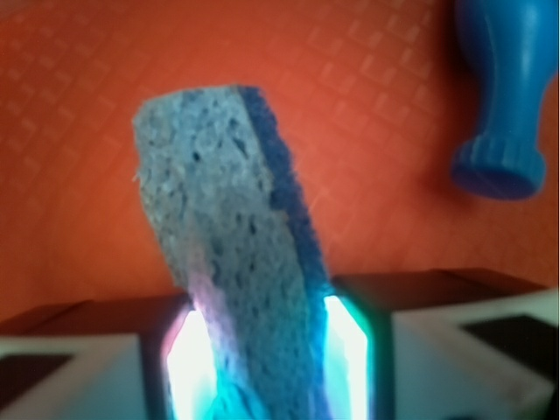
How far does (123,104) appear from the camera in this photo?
0.074 meters

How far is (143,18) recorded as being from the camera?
76 mm

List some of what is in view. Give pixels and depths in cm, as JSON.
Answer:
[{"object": "blue sponge", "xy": [233, 262], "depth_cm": 6.3}, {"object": "red tray", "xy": [80, 105], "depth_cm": 7.4}, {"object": "blue bottle-shaped toy", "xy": [503, 96], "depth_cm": 5.4}]

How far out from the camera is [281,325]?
63 mm

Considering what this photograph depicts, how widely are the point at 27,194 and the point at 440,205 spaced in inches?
4.30

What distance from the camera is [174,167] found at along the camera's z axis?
6.5 cm

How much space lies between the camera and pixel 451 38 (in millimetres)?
77

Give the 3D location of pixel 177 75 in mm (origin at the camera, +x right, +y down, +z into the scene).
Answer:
(-23, -37, 75)

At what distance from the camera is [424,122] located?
2.96 inches

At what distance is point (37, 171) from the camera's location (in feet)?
0.239

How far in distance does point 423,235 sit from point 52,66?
111 millimetres

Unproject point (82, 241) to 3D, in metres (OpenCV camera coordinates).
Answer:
(-0.047, 0.007, 0.072)

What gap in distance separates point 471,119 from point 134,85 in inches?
3.62

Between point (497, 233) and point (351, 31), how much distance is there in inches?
2.66

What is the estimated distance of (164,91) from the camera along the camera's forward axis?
0.074m
